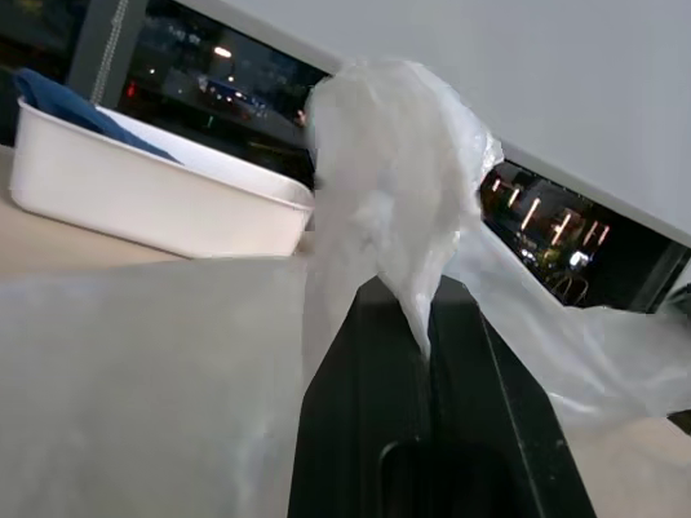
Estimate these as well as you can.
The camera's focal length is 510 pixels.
How much distance lies between the spot at (52, 119) and the spot at (575, 474), point to point? In inches, please.

Approximately 17.8 inches

distance camera the spot at (404, 326)
In inches, please.

Approximately 2.7 inches

what is distance of the spot at (306, 430) to the camera
In inches, please.

Approximately 2.4 inches

The spot at (116, 39) is how far from the camera? In inches, please.

Approximately 29.8 inches

Straight-line distance, the spot at (26, 131) to the spot at (306, 430)? In inches, please.

Approximately 17.5 inches

